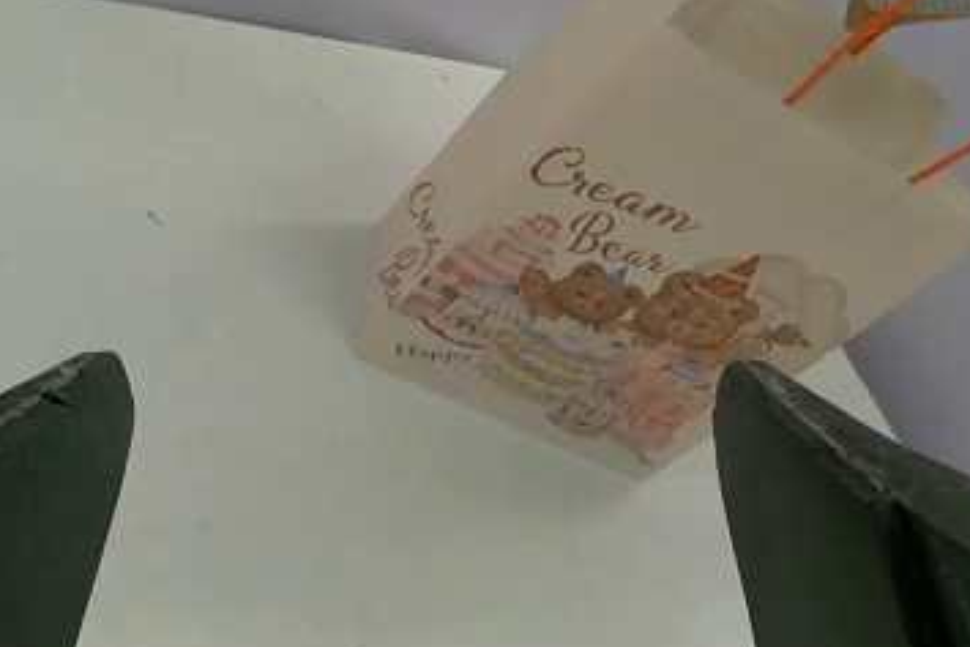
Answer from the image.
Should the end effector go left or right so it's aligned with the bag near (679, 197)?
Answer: right
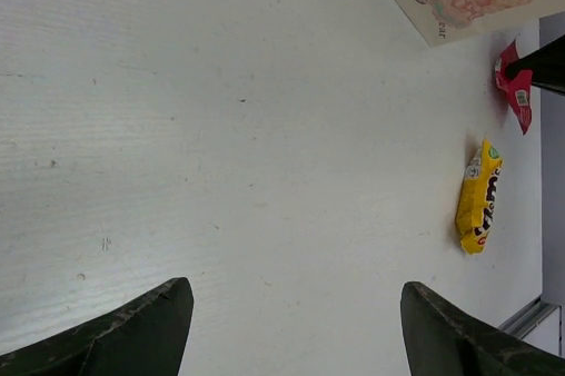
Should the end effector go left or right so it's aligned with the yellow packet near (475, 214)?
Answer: right
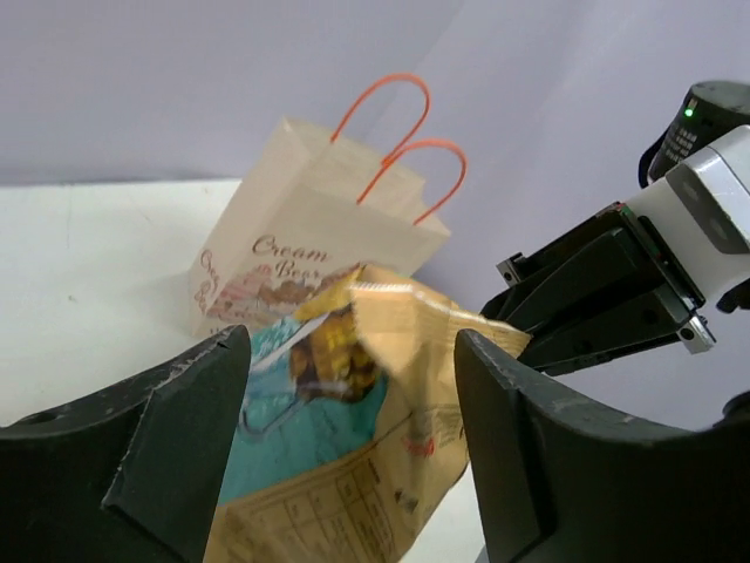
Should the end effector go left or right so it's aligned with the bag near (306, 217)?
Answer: left
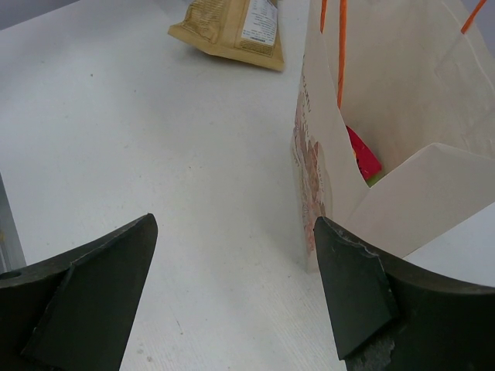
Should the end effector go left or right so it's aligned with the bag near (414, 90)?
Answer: right
